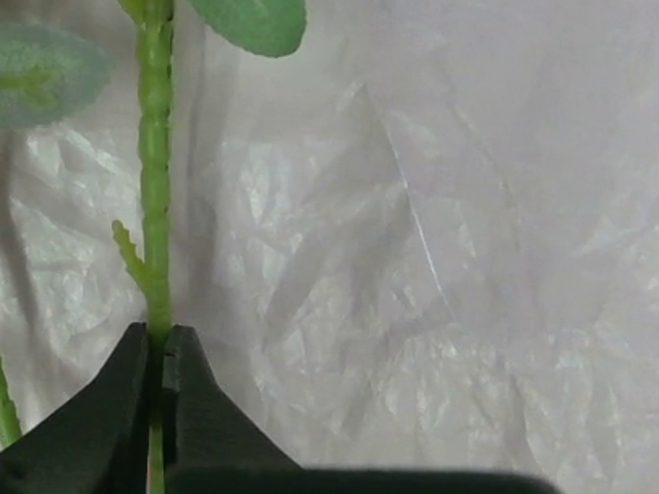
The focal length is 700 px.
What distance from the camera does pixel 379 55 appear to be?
0.15 metres

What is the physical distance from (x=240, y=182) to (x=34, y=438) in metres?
0.08

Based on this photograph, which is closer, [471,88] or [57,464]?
[57,464]

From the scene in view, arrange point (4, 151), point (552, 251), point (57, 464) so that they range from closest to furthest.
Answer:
1. point (57, 464)
2. point (4, 151)
3. point (552, 251)

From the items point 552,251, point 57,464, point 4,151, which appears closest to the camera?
point 57,464

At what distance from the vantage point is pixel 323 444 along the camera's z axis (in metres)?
0.15

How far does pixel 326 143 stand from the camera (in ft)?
0.49

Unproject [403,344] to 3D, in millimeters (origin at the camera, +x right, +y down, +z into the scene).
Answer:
(15, 21, 155)

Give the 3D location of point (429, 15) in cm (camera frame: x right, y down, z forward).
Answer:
(2.0, -4.8, 15.0)

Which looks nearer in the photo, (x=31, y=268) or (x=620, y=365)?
(x=31, y=268)

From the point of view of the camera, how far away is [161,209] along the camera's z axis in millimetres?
139

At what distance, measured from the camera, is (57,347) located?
14.1 centimetres

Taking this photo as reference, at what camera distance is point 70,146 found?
136mm

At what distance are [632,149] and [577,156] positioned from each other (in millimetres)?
11

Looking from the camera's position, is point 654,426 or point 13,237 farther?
point 654,426

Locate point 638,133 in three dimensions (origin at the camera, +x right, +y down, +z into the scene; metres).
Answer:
(0.063, -0.024, 0.159)

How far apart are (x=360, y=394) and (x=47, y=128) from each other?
0.09 metres

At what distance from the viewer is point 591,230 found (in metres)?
0.16

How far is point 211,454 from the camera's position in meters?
0.08

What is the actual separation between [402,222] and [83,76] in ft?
0.24

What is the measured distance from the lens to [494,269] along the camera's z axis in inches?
6.17

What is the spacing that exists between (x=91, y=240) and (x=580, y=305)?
0.343 ft

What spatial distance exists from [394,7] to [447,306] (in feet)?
0.21
